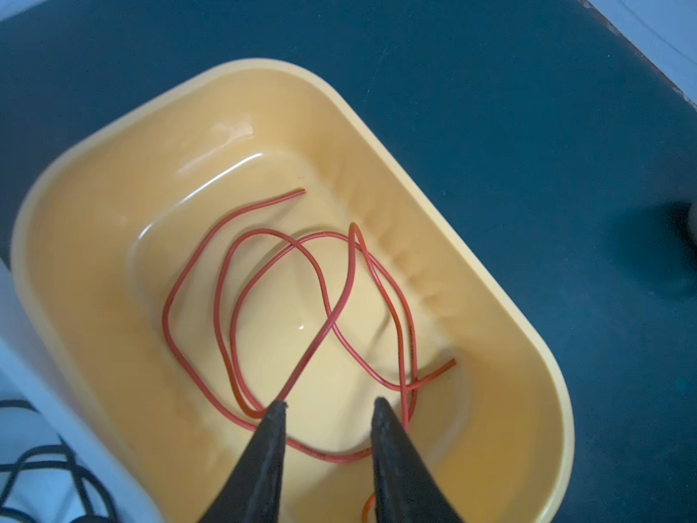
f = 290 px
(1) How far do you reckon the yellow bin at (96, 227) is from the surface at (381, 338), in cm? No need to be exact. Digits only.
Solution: 17
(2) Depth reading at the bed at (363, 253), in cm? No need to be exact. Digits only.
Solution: not in this picture
